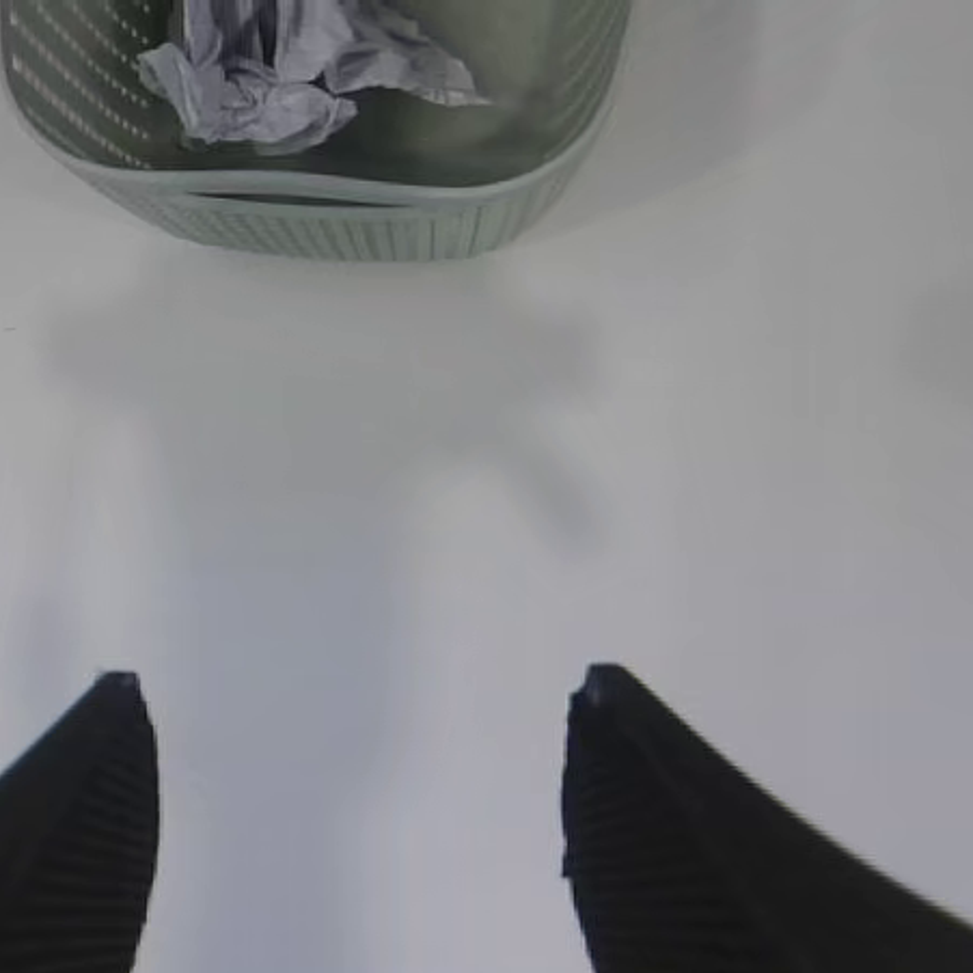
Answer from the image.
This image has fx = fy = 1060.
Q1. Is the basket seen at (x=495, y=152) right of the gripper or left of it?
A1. Pretty sure it's right.

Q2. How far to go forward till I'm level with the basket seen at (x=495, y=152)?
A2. About 24.7 centimeters along the axis.

